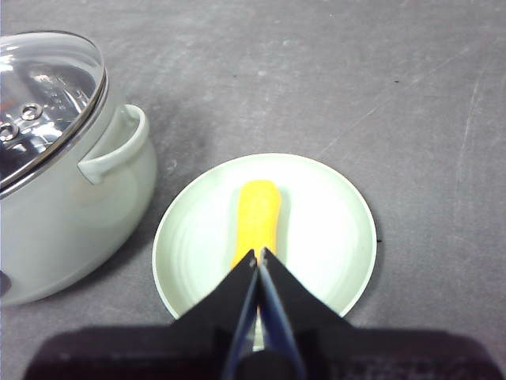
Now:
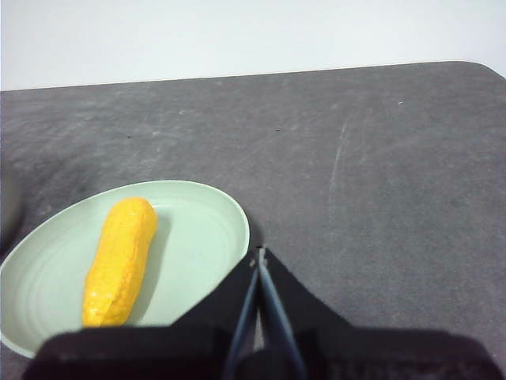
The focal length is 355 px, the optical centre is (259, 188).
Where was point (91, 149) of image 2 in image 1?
[200, 90]
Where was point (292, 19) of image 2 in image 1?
out of view
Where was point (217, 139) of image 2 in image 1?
[328, 89]
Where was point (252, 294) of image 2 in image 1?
on the gripper
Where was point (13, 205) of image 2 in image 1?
[154, 173]
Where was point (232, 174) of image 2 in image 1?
[347, 142]
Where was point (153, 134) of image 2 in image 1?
[259, 74]
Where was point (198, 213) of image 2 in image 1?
[318, 194]
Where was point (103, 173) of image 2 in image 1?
[216, 125]
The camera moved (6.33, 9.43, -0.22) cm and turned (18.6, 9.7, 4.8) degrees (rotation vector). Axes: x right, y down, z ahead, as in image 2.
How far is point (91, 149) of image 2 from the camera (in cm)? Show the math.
Match in image 1: (200, 90)
Lens distortion: small
Without the rotation = (200, 90) rotated by (-18.6, -9.7, -4.8) degrees = (135, 214)
Parallax in y = 214 - 149 = 65 px
Pixels from centre = 214 - 188 = 26 px
Depth = (focal length × move down - pixels from centre × move ahead) / parallax = (355 × 9.43 - 26 × (-0.22)) / 65 = (3347.65 - (-5.72)) / 65 = 3353.37 / 65 = 51.6 cm
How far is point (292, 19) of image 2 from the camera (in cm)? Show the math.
Match in image 1: out of view, so can't triangulate
Depth ≈ 67.9 cm
